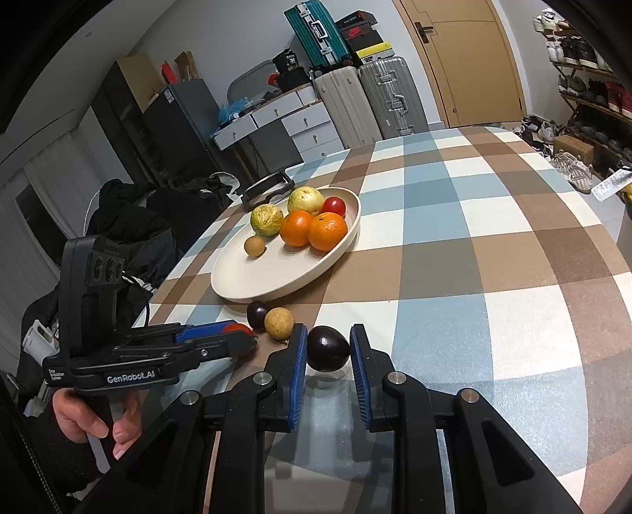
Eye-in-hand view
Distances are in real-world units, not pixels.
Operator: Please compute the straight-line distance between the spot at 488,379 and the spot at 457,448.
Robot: 7.3 centimeters.
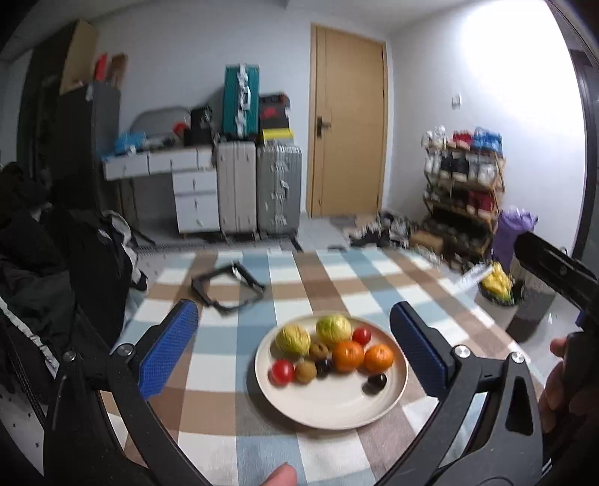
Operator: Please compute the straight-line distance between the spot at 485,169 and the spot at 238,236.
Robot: 189.7 centimeters.
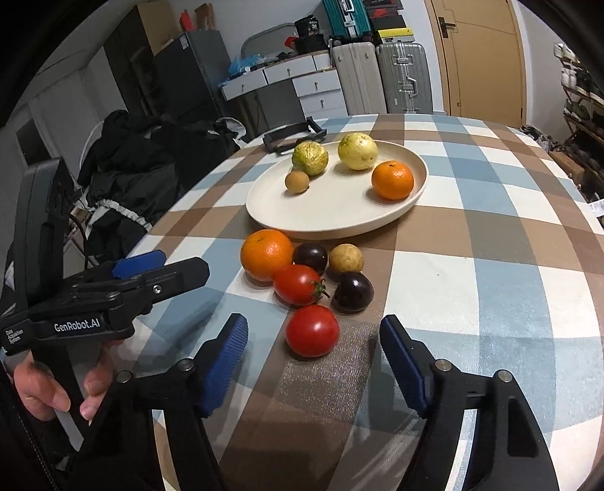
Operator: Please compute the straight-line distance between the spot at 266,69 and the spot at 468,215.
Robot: 187.6 centimeters.
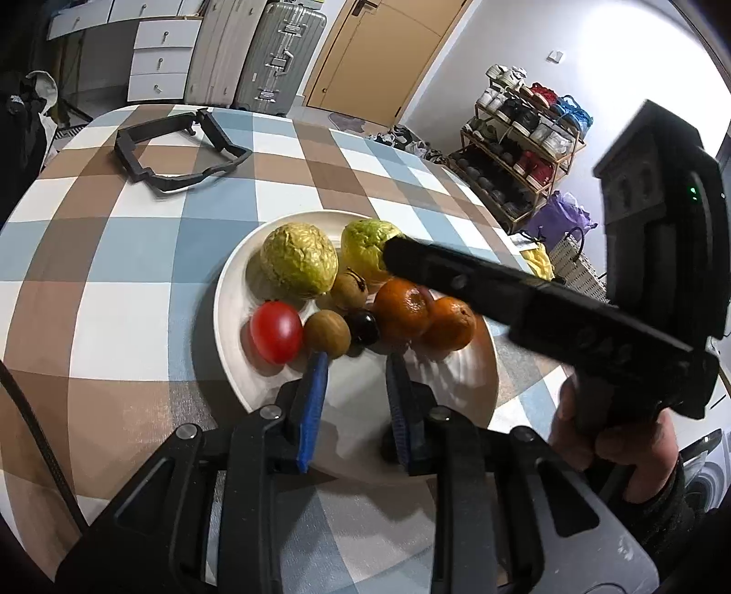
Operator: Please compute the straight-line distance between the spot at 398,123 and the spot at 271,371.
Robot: 272.5 centimeters.
